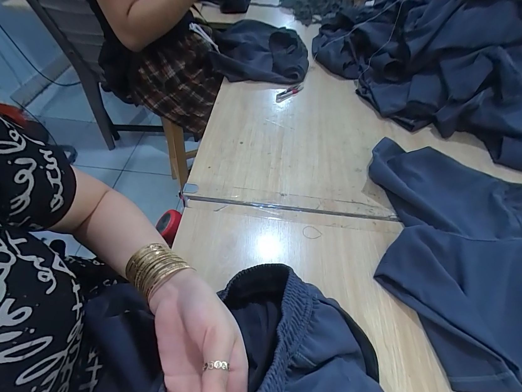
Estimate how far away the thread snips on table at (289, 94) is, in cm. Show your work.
Edges: (275, 101), (303, 86)
True span ~ 8.9 cm
Apparent span = sqrt((303 - 275)**2 + (101 - 86)**2) = 32 px
Focal length ~ 240 px
Depth = focal length * true span / apparent span = 240 * 8.9 / 32 = 66.8 cm
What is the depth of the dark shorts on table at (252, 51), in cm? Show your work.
Edges: (209, 53), (307, 58)
True span ~ 32.5 cm
Apparent span = sqrt((307 - 209)**2 + (58 - 53)**2) = 98 px
Depth = focal length * true span / apparent span = 240 * 32.5 / 98 = 79.6 cm
